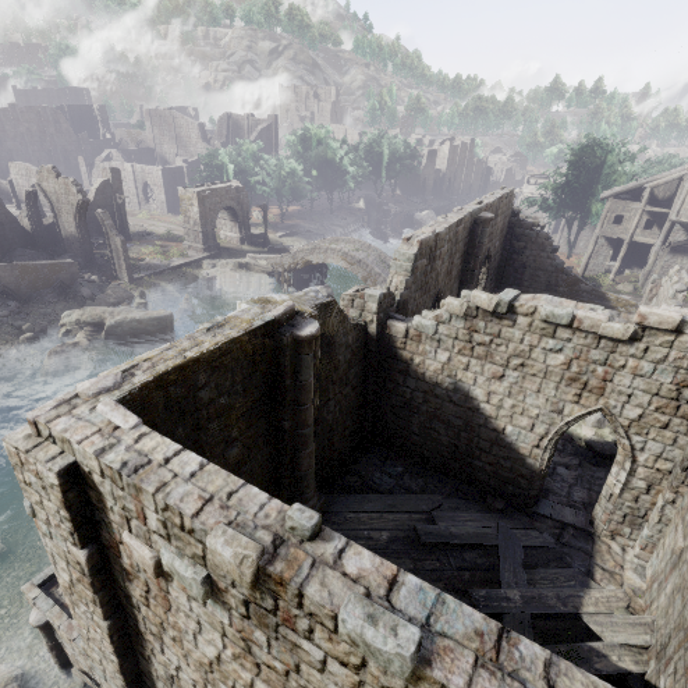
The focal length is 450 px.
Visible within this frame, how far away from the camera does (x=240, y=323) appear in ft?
28.3

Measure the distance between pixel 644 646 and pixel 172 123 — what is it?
89.9m

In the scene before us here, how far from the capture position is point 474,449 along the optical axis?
13.9 meters

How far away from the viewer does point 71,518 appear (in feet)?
18.9

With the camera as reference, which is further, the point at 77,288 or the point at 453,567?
the point at 77,288

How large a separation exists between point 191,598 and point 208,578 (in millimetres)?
909

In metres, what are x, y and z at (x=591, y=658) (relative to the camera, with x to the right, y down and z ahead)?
(5.44, 6.93, 9.37)

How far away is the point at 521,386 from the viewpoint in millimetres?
12423

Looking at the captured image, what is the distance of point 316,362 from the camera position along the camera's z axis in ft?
35.3

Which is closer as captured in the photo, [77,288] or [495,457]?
[495,457]

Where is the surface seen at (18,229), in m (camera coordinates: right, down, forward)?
(-29.10, -10.12, 40.43)

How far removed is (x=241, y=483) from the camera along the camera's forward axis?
5.01 m

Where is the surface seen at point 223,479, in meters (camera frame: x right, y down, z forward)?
(-1.40, 1.59, 5.05)

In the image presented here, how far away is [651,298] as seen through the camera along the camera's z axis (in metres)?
26.8

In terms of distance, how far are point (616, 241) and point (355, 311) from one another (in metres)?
39.4

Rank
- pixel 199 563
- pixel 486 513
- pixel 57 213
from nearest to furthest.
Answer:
pixel 199 563 < pixel 486 513 < pixel 57 213

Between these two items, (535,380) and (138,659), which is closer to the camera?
(138,659)

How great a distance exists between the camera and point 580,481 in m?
15.0

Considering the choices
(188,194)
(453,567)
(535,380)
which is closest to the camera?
(453,567)

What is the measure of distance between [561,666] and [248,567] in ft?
9.13

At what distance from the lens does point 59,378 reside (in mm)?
26992

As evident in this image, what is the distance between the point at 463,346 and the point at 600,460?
26.2 ft

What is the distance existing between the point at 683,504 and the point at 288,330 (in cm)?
1052
